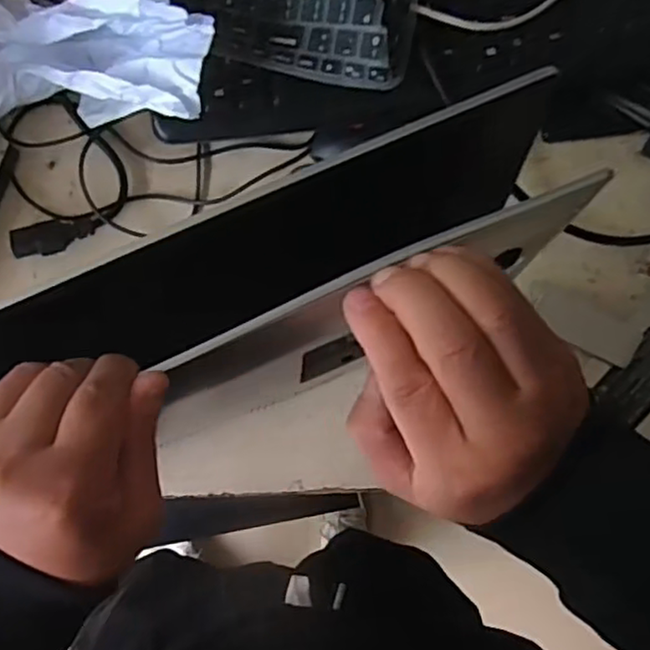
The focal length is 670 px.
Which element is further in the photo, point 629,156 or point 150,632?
point 629,156

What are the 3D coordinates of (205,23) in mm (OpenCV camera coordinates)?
(-78, -184, 443)

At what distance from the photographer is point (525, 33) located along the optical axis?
49.9cm

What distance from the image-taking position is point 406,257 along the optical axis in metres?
0.281

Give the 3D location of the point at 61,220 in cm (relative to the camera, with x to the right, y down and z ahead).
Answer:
(-19.3, -7.5, 48.1)

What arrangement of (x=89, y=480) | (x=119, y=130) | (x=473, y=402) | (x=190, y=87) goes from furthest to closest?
(x=119, y=130) > (x=190, y=87) > (x=473, y=402) > (x=89, y=480)

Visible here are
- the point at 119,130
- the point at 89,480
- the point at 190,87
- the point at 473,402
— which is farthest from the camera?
the point at 119,130

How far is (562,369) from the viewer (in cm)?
27.2

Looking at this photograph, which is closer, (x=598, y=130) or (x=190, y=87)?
(x=190, y=87)

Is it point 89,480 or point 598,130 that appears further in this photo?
point 598,130

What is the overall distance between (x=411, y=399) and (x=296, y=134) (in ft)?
0.995

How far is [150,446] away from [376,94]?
0.314 metres

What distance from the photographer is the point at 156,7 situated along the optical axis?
43.7cm

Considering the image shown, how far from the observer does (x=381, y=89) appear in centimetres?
47.7

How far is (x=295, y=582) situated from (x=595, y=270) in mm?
314

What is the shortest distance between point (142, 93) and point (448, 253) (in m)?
0.267

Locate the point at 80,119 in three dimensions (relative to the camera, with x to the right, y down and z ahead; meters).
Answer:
(-0.177, -0.146, 0.486)

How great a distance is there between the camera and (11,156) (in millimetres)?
483

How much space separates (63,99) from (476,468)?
397 millimetres

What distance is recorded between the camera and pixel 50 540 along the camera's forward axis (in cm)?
21.4

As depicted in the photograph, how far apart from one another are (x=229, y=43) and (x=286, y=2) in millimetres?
44

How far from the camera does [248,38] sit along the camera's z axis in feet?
1.557

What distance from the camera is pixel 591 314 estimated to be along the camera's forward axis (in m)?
0.530
